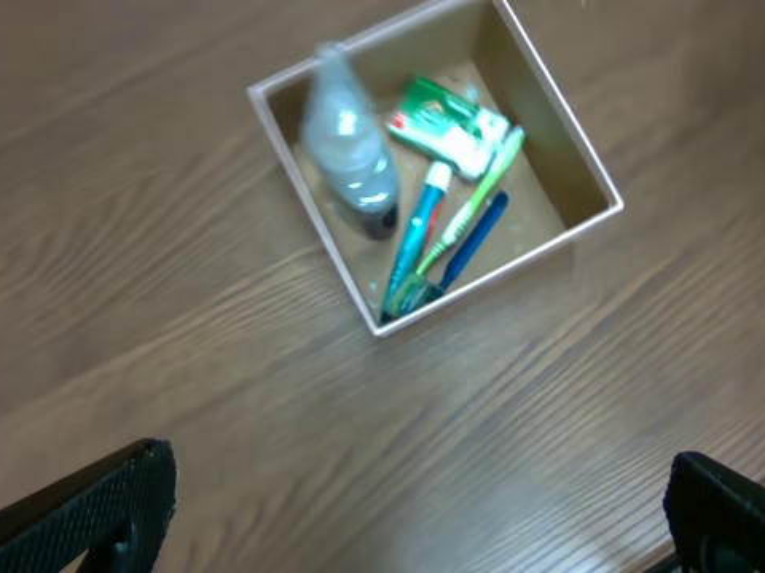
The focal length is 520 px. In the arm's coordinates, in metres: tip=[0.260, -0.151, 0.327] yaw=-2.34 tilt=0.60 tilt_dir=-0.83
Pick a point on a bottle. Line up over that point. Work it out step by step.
Bottle: pixel (346, 148)
Where the gripper would land: (398, 385)
Offset right in the picture ≈ -0.034 m
Offset up in the picture ≈ 0.146 m
Picture right, in the arm's axes = (cos(yaw), sin(yaw)) = (cos(-2.34), sin(-2.34)) = (-0.696, -0.718)
Picture up, in the arm's axes = (-sin(yaw), cos(yaw)) = (0.718, -0.696)
Move = offset right · picture right + offset up · picture up = -0.034 · (-0.696, -0.718) + 0.146 · (0.718, -0.696) = (0.128, -0.077) m
New position = tip + move = (0.260, -0.151) + (0.128, -0.077) = (0.388, -0.228) m
Distance to move = √(0.128² + (-0.077)²) = 0.149 m
Lined up before moving (within 0.02 m)? 0.149 ≥ 0.02, so no
